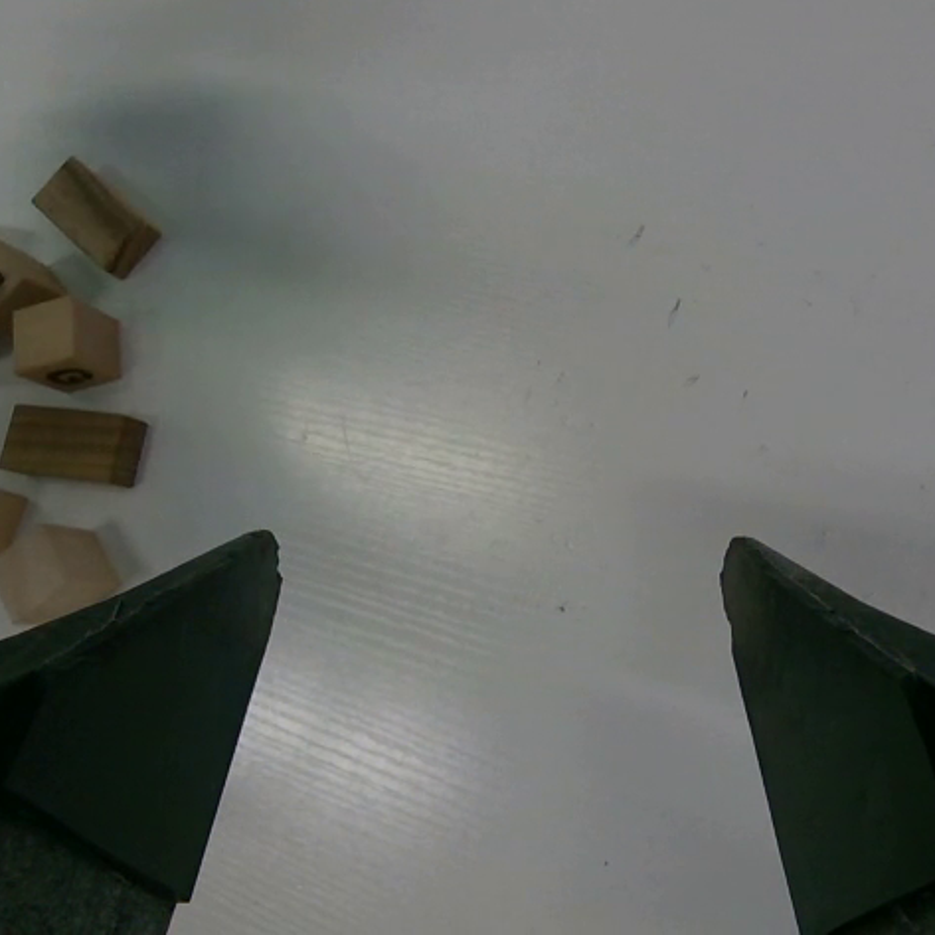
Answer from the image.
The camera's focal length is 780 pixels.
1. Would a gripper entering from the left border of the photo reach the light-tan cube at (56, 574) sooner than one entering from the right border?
yes
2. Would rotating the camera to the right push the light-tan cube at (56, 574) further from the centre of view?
yes
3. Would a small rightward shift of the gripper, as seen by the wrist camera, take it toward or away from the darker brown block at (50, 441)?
away from
